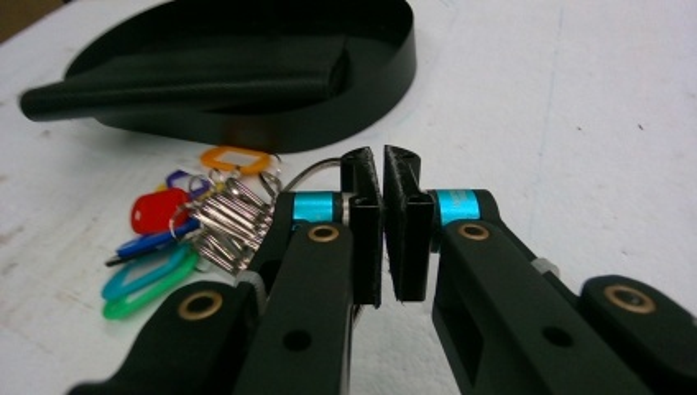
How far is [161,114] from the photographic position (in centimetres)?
22.7

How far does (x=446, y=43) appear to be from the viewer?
0.249 m

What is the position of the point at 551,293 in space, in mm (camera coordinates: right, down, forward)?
(33, 16, 58)

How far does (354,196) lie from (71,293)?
0.575ft

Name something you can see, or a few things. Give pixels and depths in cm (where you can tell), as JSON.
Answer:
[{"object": "tags", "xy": [160, 211], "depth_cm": 18.2}, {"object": "ring wire", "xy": [318, 168]}]

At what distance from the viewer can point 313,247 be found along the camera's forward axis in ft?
0.234

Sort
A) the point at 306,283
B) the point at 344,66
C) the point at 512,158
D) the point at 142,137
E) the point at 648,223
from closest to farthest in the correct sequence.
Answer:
the point at 306,283 → the point at 648,223 → the point at 512,158 → the point at 344,66 → the point at 142,137

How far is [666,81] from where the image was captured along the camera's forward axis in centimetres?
18.4

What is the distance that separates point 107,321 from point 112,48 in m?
0.281

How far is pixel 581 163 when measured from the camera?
0.537ft

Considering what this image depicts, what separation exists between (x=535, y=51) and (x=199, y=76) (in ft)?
0.664

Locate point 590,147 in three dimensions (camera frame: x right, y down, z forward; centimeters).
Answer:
(11.5, -2.4, 16.8)

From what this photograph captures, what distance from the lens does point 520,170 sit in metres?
0.169

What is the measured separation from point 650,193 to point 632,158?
20mm

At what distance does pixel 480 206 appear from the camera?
0.088m

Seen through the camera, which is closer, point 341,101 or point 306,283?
point 306,283

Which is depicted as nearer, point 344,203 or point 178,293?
point 178,293

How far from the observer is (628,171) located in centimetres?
15.6
